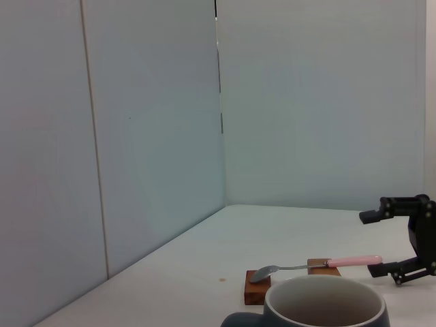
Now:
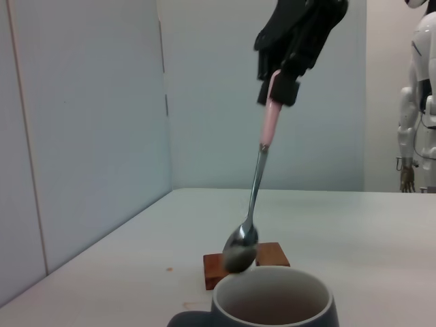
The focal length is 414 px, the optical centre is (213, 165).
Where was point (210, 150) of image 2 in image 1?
[263, 167]
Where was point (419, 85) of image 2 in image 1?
out of view
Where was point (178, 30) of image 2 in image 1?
[234, 52]
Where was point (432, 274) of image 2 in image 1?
out of view
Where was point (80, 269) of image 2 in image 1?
[138, 275]
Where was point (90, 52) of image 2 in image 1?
[153, 73]
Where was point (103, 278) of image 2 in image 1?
[158, 284]
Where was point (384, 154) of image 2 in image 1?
out of view
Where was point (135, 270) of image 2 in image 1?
[188, 278]
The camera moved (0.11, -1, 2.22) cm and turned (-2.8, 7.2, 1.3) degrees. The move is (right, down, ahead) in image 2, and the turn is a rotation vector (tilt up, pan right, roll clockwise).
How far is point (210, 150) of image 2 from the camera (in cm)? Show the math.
Match in image 1: (263, 167)
Lens distortion: small
Without the rotation = (263, 167) rotated by (2.8, -7.2, -1.3) degrees = (211, 146)
Shift in y = 146 - 150 = -4 px, too small to triangulate
Depth ≈ 101.4 cm
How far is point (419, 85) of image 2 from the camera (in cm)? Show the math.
Match in image 1: out of view, so can't triangulate
Depth ≈ 251.4 cm
